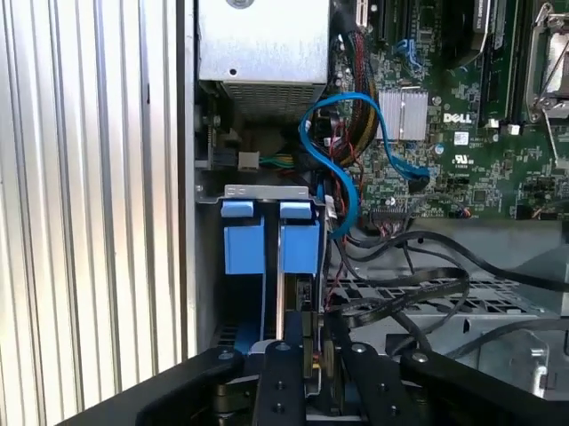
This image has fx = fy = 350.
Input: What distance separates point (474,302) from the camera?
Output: 285 millimetres.
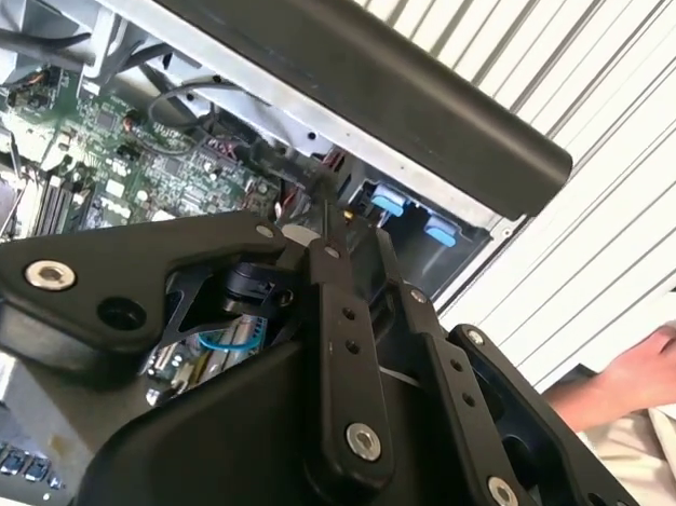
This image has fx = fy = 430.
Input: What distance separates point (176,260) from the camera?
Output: 87 millimetres.
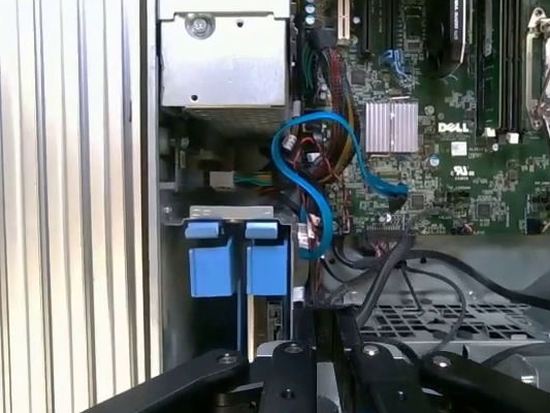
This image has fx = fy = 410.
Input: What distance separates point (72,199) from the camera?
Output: 372 millimetres.
